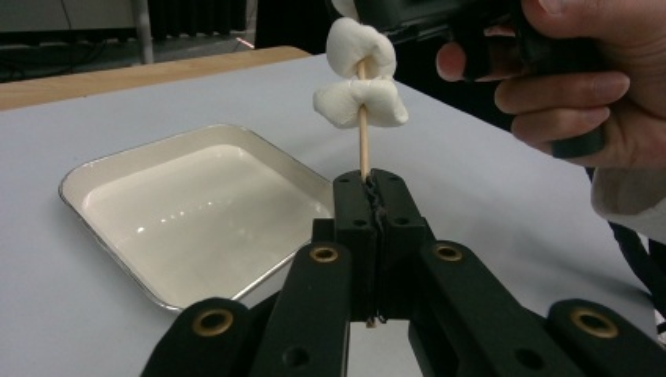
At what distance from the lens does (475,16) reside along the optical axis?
177 mm

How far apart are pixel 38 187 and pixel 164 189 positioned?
0.079 meters

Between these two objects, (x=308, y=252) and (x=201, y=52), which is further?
(x=201, y=52)

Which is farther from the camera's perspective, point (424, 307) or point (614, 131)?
point (614, 131)

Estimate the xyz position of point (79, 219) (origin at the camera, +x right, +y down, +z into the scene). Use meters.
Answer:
(-0.148, 0.018, 0.197)

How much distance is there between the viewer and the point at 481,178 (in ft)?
1.211

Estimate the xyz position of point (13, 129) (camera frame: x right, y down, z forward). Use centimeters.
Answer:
(-25.7, -4.8, 27.2)

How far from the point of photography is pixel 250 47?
2.272 meters

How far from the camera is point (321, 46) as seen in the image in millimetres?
1116

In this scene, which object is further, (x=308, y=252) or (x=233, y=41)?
(x=233, y=41)

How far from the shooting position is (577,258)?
0.298 meters

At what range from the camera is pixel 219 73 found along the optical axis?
476mm

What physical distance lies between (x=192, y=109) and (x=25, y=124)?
13.4 cm

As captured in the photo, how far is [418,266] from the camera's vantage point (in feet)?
0.242

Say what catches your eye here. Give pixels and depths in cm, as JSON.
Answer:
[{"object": "skewer", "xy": [362, 118], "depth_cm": 10.4}]

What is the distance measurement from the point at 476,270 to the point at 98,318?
0.190m

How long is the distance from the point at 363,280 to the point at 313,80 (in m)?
0.441

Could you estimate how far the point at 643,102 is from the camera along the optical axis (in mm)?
163
